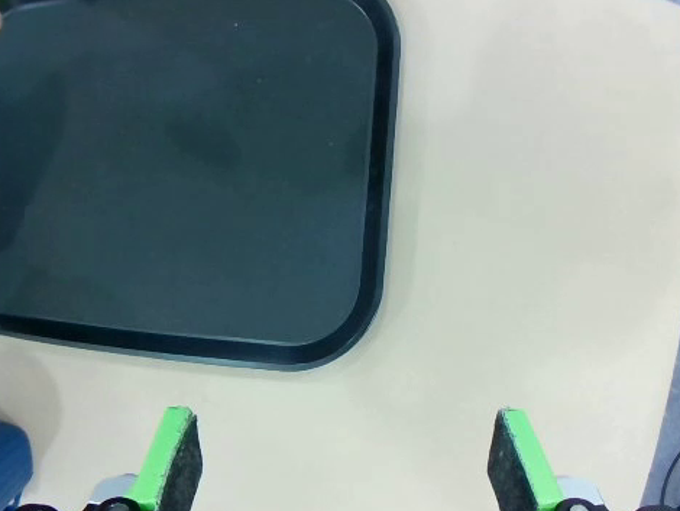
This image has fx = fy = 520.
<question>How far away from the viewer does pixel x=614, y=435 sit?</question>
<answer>Its depth is about 35.0 cm.</answer>
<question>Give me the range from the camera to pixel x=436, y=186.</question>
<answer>It's 33.6 cm away.</answer>
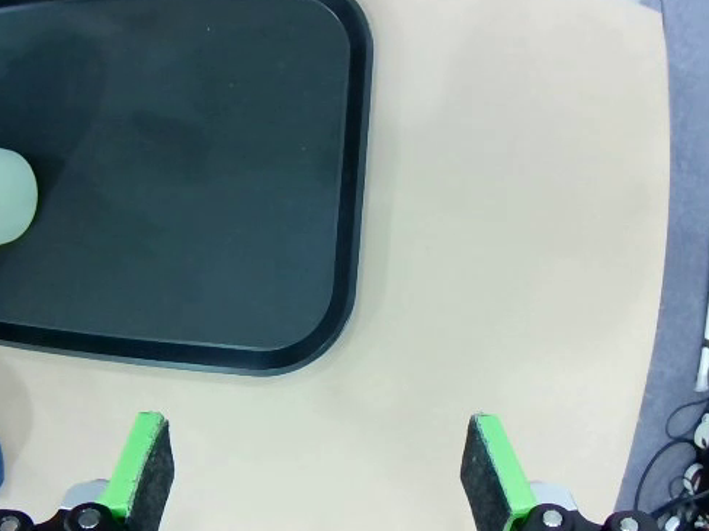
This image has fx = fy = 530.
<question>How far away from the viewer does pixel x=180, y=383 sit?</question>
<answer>Its depth is about 33.9 cm.</answer>
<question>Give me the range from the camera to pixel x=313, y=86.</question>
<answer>It's 32.6 cm away.</answer>
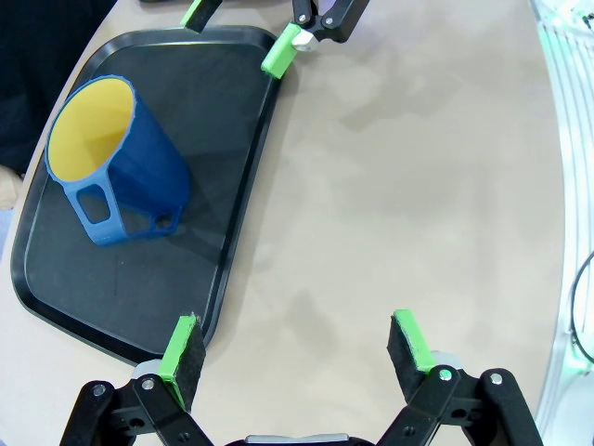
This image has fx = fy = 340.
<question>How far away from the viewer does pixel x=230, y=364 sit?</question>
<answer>Its depth is about 25.6 cm.</answer>
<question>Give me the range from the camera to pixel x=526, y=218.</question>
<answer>It's 25.7 cm away.</answer>
